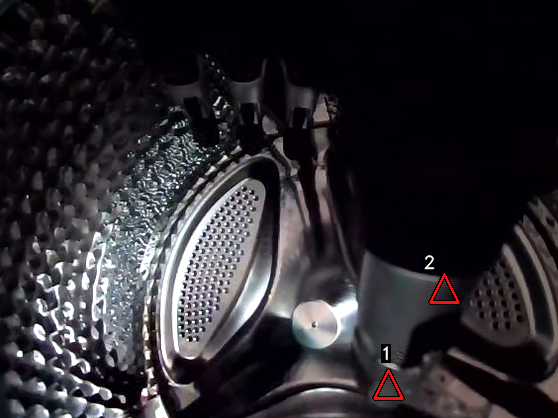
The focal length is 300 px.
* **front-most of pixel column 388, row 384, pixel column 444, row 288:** pixel column 444, row 288
